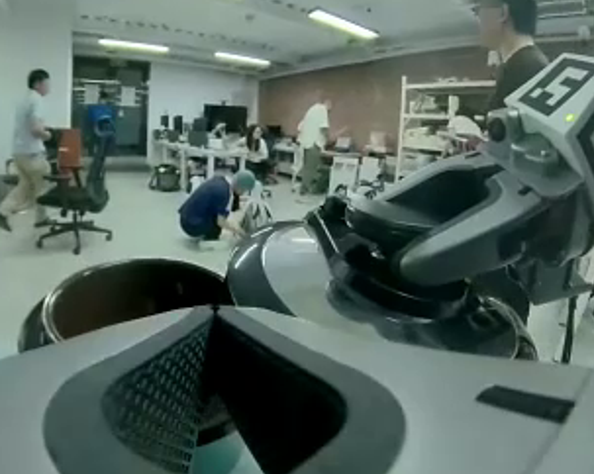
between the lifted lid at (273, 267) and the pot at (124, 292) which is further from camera The pot
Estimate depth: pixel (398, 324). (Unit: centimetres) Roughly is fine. ~20 cm
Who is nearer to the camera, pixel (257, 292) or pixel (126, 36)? Pixel (257, 292)
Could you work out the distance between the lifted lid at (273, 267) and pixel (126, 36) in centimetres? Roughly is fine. ~528 cm
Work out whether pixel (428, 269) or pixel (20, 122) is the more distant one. Pixel (20, 122)
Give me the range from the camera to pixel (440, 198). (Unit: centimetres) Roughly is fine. ~24 cm
